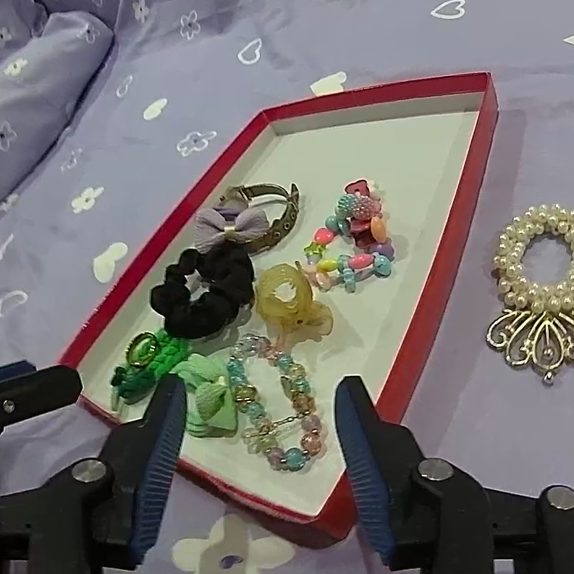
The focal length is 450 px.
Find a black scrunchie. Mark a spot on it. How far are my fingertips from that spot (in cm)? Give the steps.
Where the fingertips would meet: at (259, 394), depth ~ 12.9 cm
Black scrunchie: at (228, 272), depth ~ 26.1 cm
Ahead = object depth - fingertip depth = 26.1 - 12.9 = 13.2 cm
Right of the fingertips ~ -1.7 cm
Down from the fingertips ~ -3.6 cm
Straight-line distance = sqrt(ahead**2 + right**2 + down**2) = sqrt(13.2**2 + (-1.7)**2 + (-3.6)**2) = 13.8 cm
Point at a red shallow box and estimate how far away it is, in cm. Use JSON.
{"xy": [417, 138], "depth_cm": 28.6}
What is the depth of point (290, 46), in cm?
44.9
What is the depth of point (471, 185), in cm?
20.9
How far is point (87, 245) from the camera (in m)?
0.404
